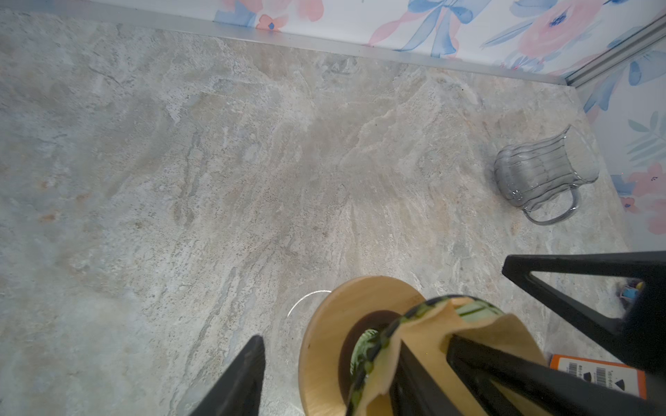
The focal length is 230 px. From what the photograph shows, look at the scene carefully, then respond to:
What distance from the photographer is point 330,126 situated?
314 millimetres

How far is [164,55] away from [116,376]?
0.986ft

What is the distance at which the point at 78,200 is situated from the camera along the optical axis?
0.686 ft

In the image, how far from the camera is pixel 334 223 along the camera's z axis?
0.285 metres

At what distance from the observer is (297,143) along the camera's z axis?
0.960 ft

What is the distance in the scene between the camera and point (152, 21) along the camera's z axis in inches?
10.68

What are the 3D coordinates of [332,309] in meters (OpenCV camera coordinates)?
(0.003, 0.054, 0.139)

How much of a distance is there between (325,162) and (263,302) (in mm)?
170

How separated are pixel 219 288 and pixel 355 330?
152 mm

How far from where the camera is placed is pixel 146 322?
8.07 inches

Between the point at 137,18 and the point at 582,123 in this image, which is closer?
the point at 137,18

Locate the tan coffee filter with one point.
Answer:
[428, 331]

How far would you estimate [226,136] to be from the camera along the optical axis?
0.265 meters

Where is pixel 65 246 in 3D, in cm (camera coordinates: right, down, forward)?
(-22.4, 2.7, 19.9)

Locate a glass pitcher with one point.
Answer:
[540,176]

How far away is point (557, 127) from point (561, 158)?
0.276 metres

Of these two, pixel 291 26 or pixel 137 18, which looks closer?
pixel 137 18

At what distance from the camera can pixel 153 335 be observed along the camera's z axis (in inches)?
8.07

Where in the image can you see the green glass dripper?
[368,349]

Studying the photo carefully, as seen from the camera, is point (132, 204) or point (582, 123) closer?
point (132, 204)
